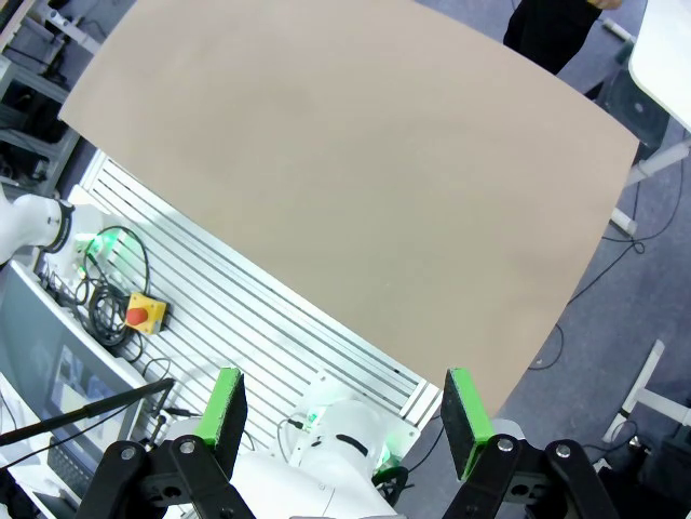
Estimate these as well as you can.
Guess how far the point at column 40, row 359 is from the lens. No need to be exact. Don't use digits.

eighty-one centimetres

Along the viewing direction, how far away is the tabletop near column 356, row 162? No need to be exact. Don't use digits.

sixty-four centimetres

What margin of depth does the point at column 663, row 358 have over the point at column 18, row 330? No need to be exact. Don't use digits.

forty-nine centimetres

